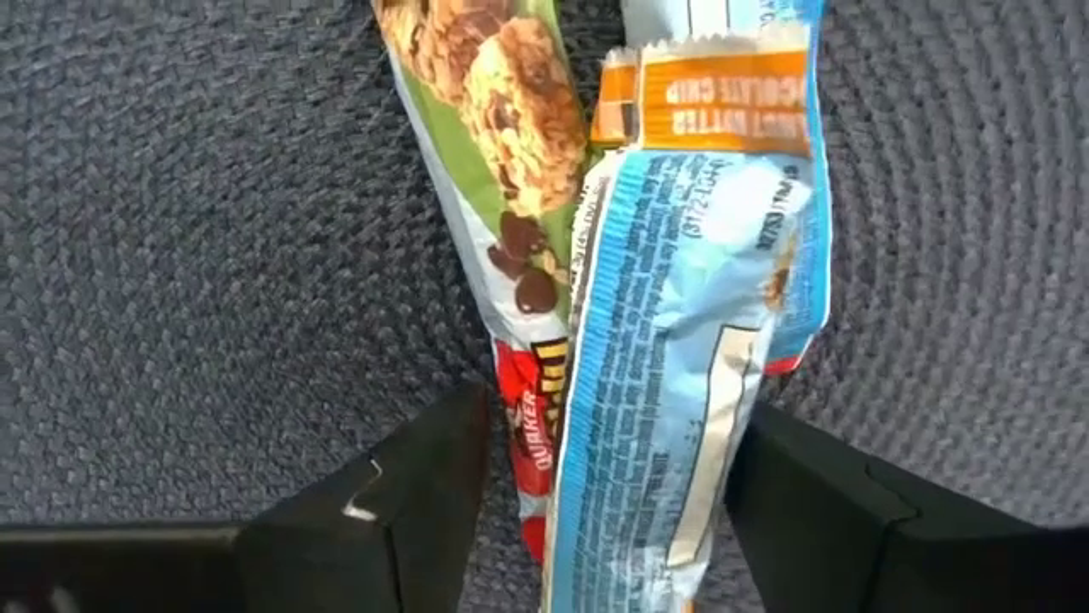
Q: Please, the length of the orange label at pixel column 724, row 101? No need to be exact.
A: 2 centimetres.
